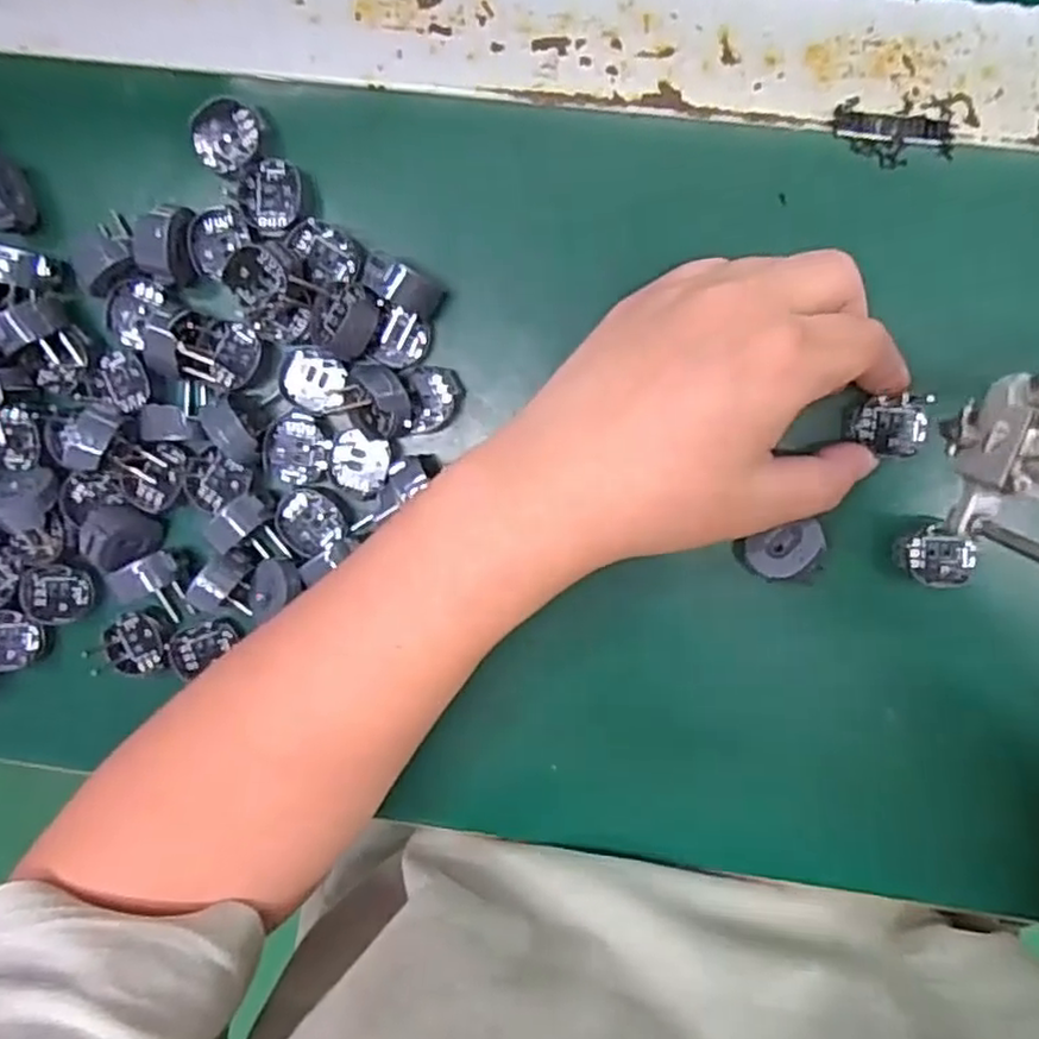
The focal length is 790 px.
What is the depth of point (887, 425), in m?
0.292
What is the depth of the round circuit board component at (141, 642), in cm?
32.9
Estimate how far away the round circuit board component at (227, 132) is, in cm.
29.9
